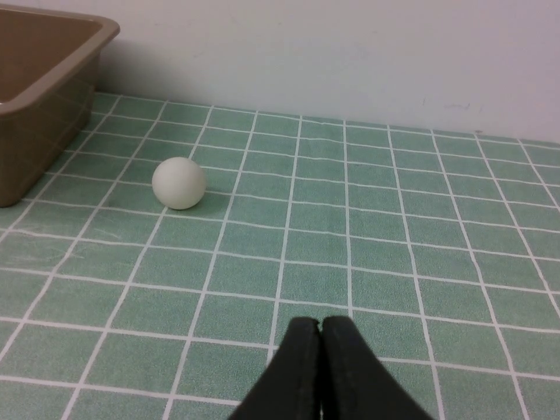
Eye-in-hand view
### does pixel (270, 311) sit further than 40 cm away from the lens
no

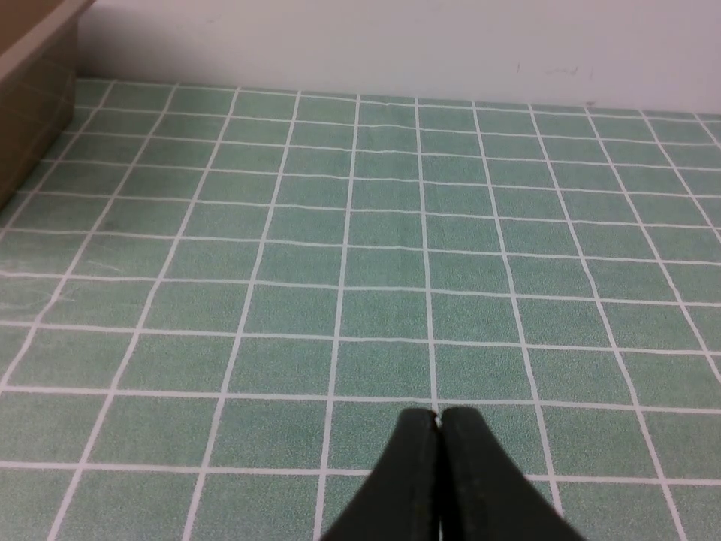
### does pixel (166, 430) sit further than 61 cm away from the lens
no

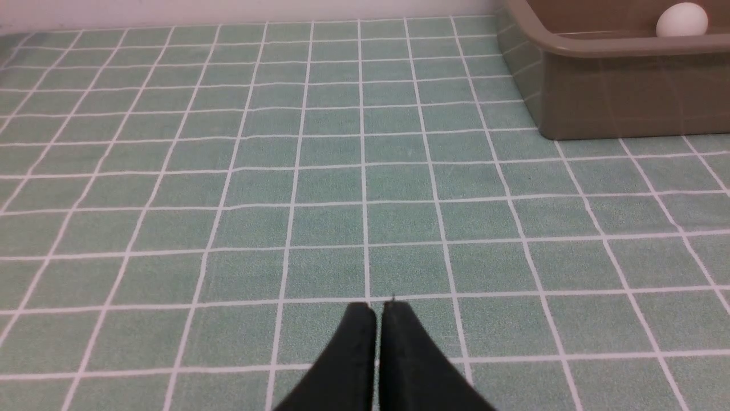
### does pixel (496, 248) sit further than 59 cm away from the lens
no

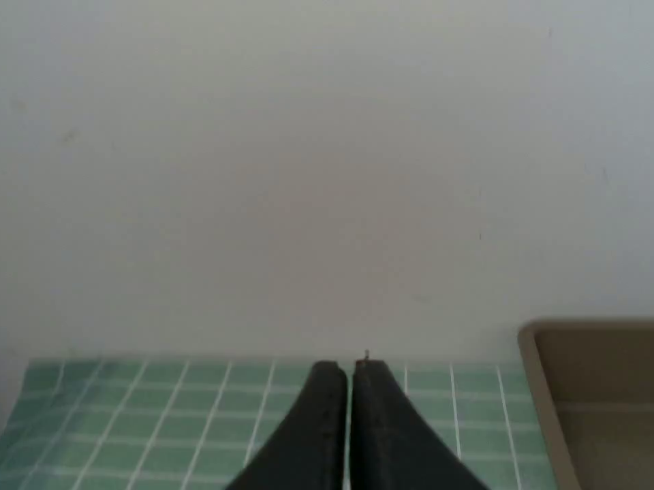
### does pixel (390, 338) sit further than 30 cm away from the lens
yes

